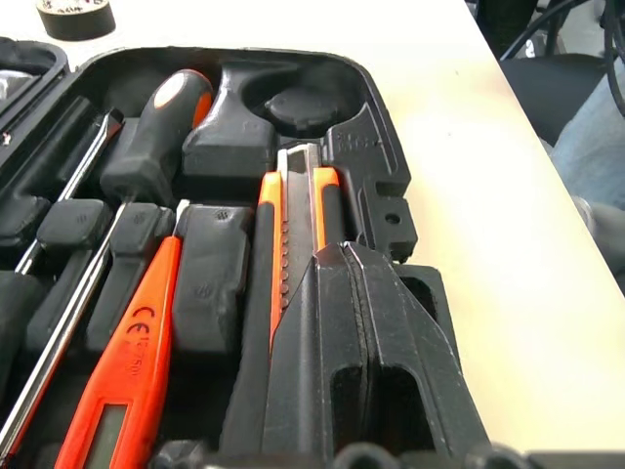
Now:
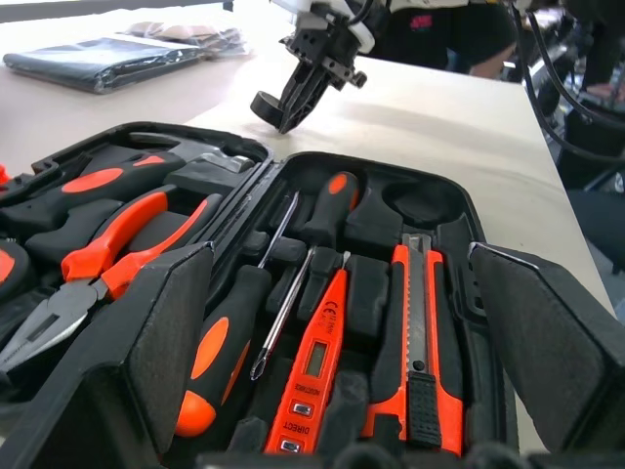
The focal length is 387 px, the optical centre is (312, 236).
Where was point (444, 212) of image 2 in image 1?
[338, 107]
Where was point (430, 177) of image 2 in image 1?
[313, 57]
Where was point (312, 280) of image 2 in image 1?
[116, 270]
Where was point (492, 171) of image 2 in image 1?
[403, 41]
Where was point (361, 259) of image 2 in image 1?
[202, 212]
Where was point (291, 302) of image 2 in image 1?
[72, 323]
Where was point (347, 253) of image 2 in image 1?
[183, 204]
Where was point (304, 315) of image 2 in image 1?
[98, 341]
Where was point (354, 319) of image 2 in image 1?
[188, 329]
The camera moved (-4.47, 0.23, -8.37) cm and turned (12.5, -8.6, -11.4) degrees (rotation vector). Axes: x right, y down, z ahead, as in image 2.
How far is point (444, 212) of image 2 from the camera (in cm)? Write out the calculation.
Same point in image 1: (338, 107)
Lens distortion: small
Corrected for the turn = (338, 107) rotated by (-12.5, 8.6, 11.4) degrees = (411, 206)
Shift in x = 411 - 444 = -33 px
Pixels from centre = 411 - 312 = 99 px
Depth = (focal length * move right - pixels from centre * move ahead) / shift = (387 * (-4.47) - 99 * (-8.37)) / (-33) = (-1729.89 - (-828.63)) / (-33) = -901.26 / (-33) = 27.3 cm
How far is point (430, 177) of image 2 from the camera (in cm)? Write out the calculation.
Same point in image 1: (313, 57)
Lens distortion: small
Corrected for the turn = (313, 57) rotated by (-12.5, 8.6, 11.4) degrees = (395, 158)
Shift in x = 395 - 430 = -35 px
Pixels from centre = 395 - 312 = 83 px
Depth = (focal length * move right - pixels from centre * move ahead) / shift = (387 * (-4.47) - 83 * (-8.37)) / (-35) = (-1729.89 - (-694.71)) / (-35) = -1035.18 / (-35) = 29.6 cm
